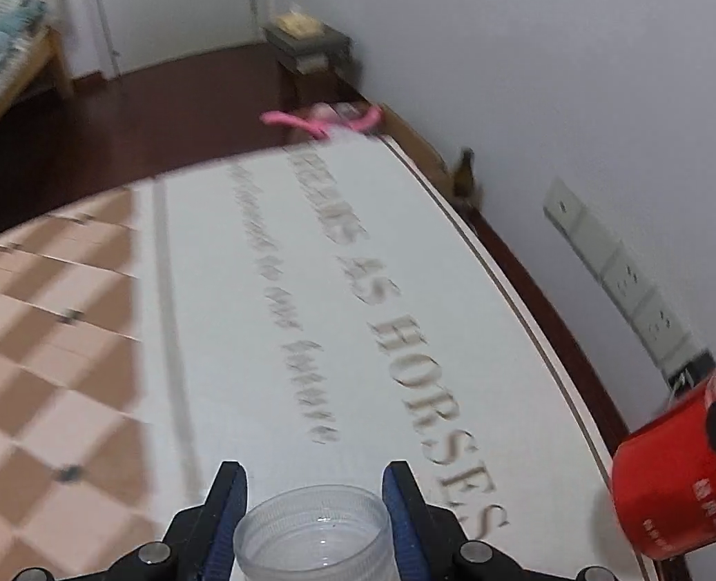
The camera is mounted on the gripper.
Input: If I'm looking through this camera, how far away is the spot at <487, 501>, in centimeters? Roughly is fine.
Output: Approximately 20 cm.
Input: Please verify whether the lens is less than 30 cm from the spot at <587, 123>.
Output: No.
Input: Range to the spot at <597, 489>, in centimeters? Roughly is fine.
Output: Approximately 20 cm.
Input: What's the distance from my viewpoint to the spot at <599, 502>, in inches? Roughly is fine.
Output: Approximately 8 in.
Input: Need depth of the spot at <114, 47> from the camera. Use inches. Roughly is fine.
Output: Approximately 69 in.
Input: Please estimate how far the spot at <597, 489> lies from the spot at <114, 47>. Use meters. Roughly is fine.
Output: Approximately 2.57 m.
